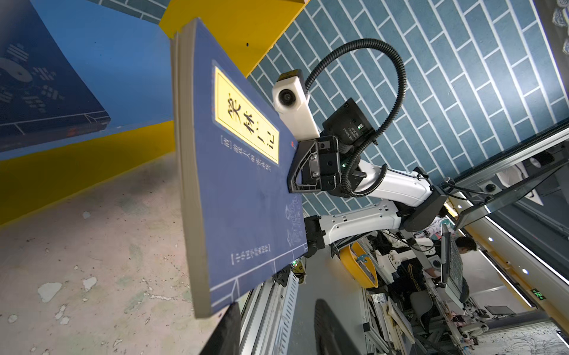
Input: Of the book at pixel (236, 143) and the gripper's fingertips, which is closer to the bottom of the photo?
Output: The gripper's fingertips.
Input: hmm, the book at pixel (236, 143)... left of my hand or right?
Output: Left.
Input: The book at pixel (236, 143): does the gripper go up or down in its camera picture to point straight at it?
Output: Up.
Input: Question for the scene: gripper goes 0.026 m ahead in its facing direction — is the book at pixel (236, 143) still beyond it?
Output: Yes.
